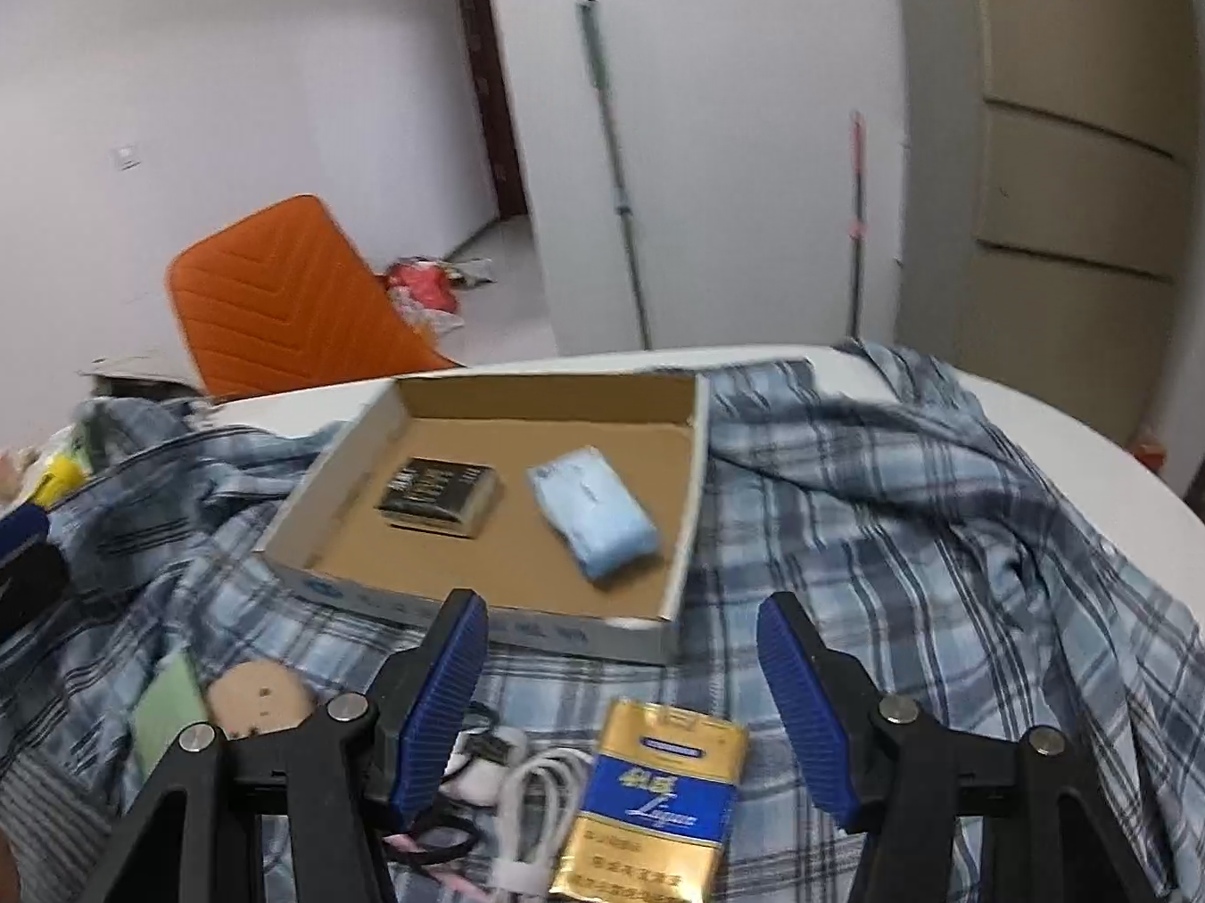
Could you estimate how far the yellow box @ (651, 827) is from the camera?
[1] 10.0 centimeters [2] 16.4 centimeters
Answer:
2
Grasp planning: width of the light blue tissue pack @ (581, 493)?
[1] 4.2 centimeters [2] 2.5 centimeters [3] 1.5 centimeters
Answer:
1
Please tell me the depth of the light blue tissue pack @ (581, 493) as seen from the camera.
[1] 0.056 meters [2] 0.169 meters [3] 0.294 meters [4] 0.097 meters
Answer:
3
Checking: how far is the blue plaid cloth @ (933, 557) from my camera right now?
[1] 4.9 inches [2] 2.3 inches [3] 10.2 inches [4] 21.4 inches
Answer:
3
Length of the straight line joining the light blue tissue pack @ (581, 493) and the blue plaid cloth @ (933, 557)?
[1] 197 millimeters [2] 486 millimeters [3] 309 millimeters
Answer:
1
